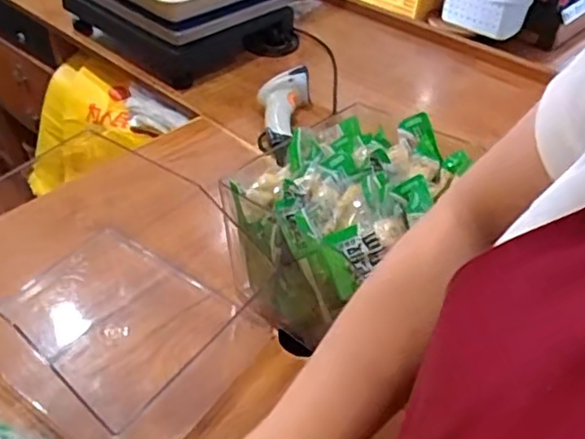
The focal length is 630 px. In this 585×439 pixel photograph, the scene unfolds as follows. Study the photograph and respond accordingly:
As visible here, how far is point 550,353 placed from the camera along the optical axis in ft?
0.606

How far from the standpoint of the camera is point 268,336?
65.9 centimetres

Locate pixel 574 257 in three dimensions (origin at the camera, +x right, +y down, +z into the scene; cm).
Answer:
(8.4, 1.1, 19.4)

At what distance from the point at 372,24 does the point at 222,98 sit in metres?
0.438

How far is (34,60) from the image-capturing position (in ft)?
4.401

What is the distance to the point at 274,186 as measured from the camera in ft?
2.043

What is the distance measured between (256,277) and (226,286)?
0.045 m

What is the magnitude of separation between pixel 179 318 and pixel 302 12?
0.803m

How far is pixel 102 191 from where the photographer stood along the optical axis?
79.3 cm

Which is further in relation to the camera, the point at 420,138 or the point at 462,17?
the point at 462,17

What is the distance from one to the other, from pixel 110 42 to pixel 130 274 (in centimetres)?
56.6

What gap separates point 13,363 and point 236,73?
0.622m

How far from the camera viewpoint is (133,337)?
644 mm

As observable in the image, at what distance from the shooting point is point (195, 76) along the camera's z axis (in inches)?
40.91

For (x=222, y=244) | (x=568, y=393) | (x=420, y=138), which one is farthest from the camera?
(x=222, y=244)

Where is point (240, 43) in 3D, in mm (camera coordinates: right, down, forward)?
(-91, -307, 1070)

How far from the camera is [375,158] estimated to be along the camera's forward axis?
62.0cm

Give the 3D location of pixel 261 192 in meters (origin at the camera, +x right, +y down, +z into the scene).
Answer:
(-0.032, -0.027, 0.620)

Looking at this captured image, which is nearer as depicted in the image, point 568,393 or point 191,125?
point 568,393

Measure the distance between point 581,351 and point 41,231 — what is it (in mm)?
717

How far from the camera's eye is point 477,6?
2.548 meters

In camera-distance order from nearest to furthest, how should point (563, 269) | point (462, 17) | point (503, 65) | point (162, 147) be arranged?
1. point (563, 269)
2. point (162, 147)
3. point (503, 65)
4. point (462, 17)

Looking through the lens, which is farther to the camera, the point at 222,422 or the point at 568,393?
the point at 222,422
